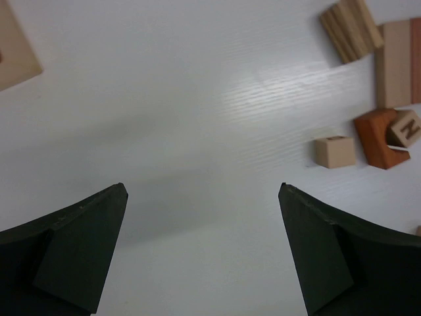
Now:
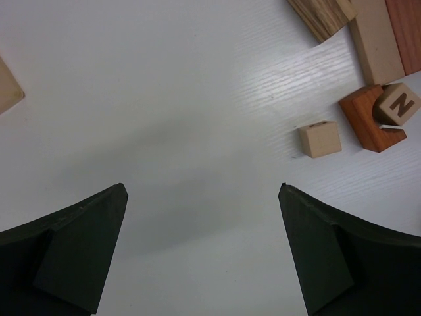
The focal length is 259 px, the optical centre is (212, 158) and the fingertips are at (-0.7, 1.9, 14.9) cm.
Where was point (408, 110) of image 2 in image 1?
[414, 135]
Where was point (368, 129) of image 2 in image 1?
[380, 147]
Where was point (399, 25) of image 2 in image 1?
[415, 58]
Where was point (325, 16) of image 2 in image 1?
[357, 40]
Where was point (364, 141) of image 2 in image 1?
[372, 158]
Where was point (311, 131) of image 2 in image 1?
[331, 144]
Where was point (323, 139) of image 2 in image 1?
[340, 152]
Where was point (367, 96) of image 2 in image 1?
[382, 118]
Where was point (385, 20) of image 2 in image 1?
[404, 52]
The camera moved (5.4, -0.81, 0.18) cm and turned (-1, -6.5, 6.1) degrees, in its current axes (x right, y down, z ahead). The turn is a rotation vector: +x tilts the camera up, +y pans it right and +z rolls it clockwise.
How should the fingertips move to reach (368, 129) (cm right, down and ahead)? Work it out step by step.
In image 1: (380, 147)
Lens distortion: small
Corrected for the turn = (380, 147) rotated by (1, 6.5, -6.1) degrees = (423, 120)
Parallax in x = 423 - 368 = 55 px
Pixels from centre = 423 - 212 = 211 px
Depth = (focal length * move right - pixels from centre * move ahead) / parallax = (259 * 5.4 - 211 * 0.18) / 55 = (1398.6 - 37.98) / 55 = 1360.62 / 55 = 24.7 cm
Right of the camera = (x - centre x) * depth / focal length = (368 - 212) * 24.7 / 259 = 14.9 cm
Down from the camera = (y - centre y) * depth / focal length = (129 - 158) * 24.7 / 259 = -2.8 cm
From the fingertips = (right, down, depth) - fingertips = (14.9, -2.8, 24.7) - (-0.7, 1.9, 14.9) = (15.6, -4.7, 9.8) cm
Between the fingers? no
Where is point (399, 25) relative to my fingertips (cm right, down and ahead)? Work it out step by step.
In image 1: (415, 58)
Lens distortion: small
Corrected for the turn = (415, 58) rotated by (1, 6.5, -6.1) degrees = (455, 17)
Parallax in x = 455 - 399 = 56 px
Pixels from centre = 455 - 212 = 243 px
Depth = (focal length * move right - pixels from centre * move ahead) / parallax = (259 * 5.4 - 243 * 0.18) / 56 = (1398.6 - 43.74) / 56 = 1354.86 / 56 = 24.2 cm
Right of the camera: about 17.7 cm
Down from the camera: about -12.5 cm
From the fingertips = (right, down, depth) - fingertips = (17.7, -12.5, 24.2) - (-0.7, 1.9, 14.9) = (18.4, -14.4, 9.3) cm
Between the fingers? no
